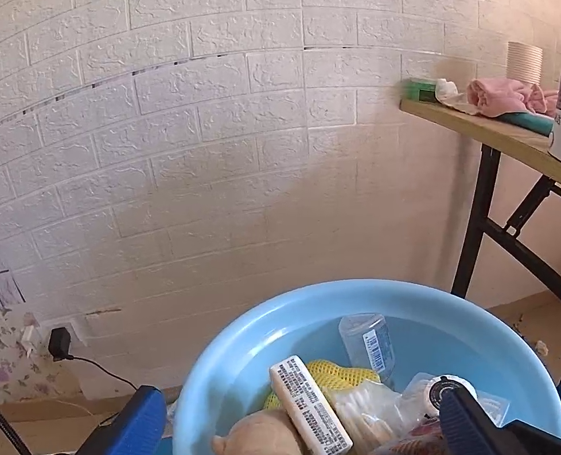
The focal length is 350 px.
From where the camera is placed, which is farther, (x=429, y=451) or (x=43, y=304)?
(x=43, y=304)

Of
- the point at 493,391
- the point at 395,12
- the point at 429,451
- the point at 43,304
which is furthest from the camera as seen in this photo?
the point at 43,304

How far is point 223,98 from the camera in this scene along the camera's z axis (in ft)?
1.95

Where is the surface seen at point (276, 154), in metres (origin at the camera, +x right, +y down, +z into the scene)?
(-0.009, -0.139, 0.660)

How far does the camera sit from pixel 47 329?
70.1cm

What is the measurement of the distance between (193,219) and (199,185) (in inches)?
2.77

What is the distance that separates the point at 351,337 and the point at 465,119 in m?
0.40

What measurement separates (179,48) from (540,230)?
1101 millimetres

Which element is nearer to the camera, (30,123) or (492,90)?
(492,90)

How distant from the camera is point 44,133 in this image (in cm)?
53.4

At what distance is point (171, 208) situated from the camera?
66.2 centimetres

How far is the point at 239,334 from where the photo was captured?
25.2 centimetres

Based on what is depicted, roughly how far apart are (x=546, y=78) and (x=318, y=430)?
0.99 metres

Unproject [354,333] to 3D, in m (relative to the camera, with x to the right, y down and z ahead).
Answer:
(0.062, 0.089, 0.283)

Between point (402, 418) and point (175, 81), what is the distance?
592 mm

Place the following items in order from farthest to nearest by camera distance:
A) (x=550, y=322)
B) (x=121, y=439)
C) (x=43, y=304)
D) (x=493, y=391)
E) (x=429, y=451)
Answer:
1. (x=550, y=322)
2. (x=43, y=304)
3. (x=493, y=391)
4. (x=429, y=451)
5. (x=121, y=439)

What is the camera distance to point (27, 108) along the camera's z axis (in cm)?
50.2

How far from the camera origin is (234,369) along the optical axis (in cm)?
24.0

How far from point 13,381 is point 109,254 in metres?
0.59

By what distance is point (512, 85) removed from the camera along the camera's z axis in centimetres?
47.1

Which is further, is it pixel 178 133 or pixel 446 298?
pixel 178 133

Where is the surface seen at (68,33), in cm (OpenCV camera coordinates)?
(-36.9, -35.9, 46.7)

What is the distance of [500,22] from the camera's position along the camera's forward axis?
0.59 metres
